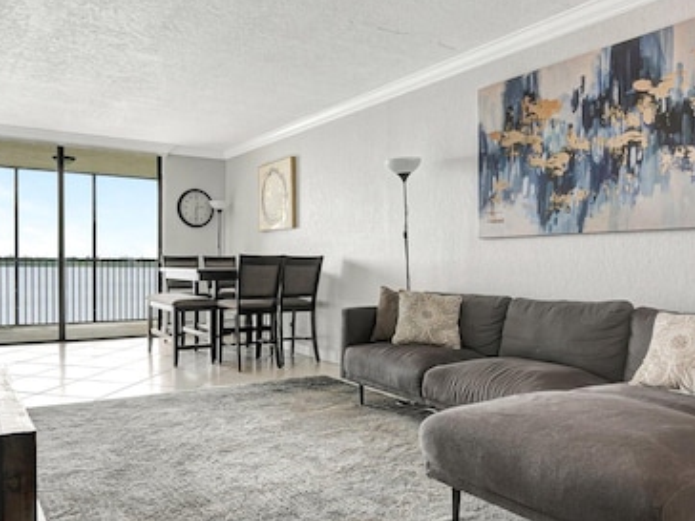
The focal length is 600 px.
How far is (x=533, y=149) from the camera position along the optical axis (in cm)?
390

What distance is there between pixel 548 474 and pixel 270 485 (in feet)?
3.89

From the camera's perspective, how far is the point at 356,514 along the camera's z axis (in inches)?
89.6

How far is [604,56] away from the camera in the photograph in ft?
11.7

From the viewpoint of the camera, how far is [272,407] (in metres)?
3.81

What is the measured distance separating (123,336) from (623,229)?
572cm

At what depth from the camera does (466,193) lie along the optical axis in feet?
14.5

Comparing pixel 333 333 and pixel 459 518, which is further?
pixel 333 333

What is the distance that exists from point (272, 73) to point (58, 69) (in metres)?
1.63

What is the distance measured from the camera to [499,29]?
392 cm

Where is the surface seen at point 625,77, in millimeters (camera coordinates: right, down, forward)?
(1489, -999, 3446)

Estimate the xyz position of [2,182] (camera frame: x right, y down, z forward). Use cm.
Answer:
(-420, -95, 679)

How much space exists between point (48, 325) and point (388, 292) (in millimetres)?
5220

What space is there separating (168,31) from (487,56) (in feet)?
7.07

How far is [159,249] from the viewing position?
7582 millimetres

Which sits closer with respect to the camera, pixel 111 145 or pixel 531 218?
pixel 531 218

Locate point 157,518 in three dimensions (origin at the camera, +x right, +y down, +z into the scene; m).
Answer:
(-0.71, 0.96, 2.15)

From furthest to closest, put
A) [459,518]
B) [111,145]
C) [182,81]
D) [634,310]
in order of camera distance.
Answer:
1. [111,145]
2. [182,81]
3. [634,310]
4. [459,518]

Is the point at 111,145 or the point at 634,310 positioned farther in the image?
the point at 111,145

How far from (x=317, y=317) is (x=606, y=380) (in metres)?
3.25

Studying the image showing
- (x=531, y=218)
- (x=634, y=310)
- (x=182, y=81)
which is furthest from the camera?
(x=182, y=81)

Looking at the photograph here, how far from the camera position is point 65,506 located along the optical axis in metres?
2.21

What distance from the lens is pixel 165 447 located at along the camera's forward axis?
9.65 feet
